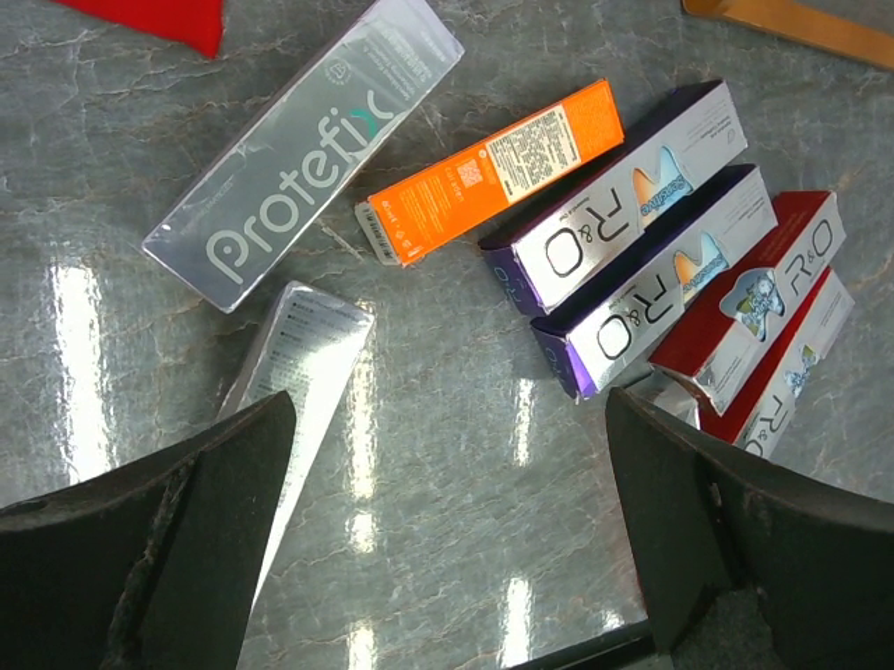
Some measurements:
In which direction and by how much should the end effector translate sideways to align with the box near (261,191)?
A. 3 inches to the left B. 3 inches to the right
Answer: A
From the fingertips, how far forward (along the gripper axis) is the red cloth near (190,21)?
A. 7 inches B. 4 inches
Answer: A
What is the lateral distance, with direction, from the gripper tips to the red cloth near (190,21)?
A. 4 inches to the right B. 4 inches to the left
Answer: B
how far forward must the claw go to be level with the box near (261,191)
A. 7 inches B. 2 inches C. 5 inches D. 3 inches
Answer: C
